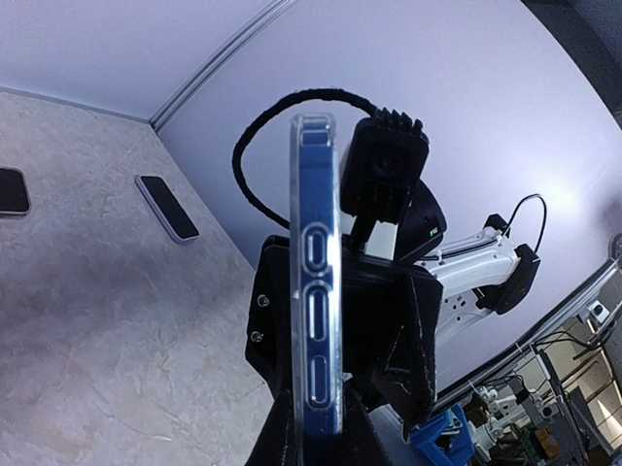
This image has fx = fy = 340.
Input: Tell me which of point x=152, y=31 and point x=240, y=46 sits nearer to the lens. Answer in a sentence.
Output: Point x=152, y=31 is nearer the lens.
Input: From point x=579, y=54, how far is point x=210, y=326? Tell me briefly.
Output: roughly 3150 mm
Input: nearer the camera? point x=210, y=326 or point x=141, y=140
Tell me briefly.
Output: Closer: point x=210, y=326
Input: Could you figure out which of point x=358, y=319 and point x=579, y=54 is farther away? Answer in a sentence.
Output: Point x=579, y=54 sits farther back.
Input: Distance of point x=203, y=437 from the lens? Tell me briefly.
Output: Approximately 330 mm.
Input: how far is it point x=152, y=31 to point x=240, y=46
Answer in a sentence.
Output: I'd say 265 mm.
